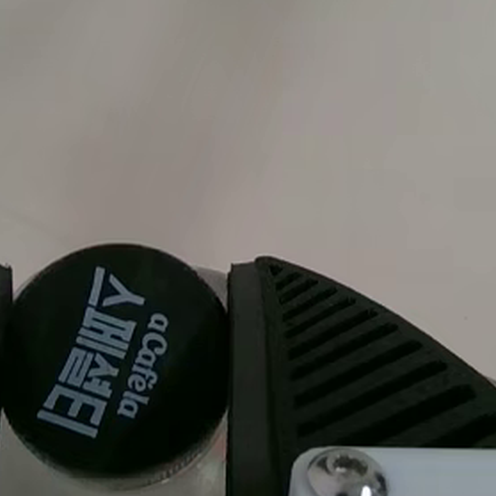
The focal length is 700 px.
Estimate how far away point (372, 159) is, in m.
0.321
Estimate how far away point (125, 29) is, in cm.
36.1
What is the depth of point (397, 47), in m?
0.347
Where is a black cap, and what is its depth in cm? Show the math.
Pixel: (116, 352)
Opposite edges: (113, 246), (113, 477)
Span in pixels = 477 - 246 = 231 px
Actual span ~ 3.7 cm
Depth = focal length * actual span / span in pixels = 700 * 3.7 / 231 = 11.2 cm
